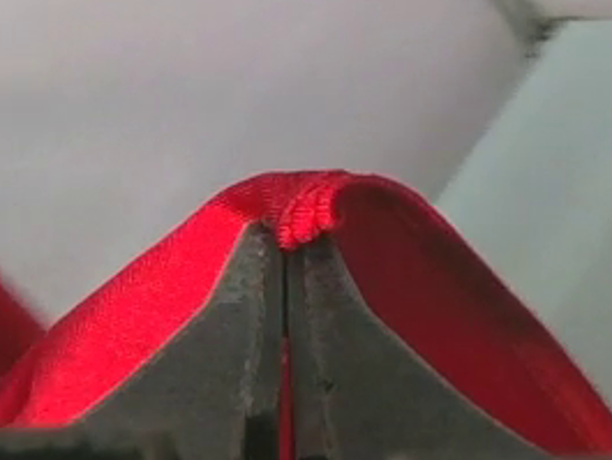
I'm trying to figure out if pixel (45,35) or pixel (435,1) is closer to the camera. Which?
pixel (45,35)

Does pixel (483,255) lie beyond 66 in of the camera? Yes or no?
No

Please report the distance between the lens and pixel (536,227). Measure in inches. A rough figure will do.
36

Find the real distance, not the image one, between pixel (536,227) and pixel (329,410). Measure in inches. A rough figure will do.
33

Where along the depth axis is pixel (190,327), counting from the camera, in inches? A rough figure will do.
4

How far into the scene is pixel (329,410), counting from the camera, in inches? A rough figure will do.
3

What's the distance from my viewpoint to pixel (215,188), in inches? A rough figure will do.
38

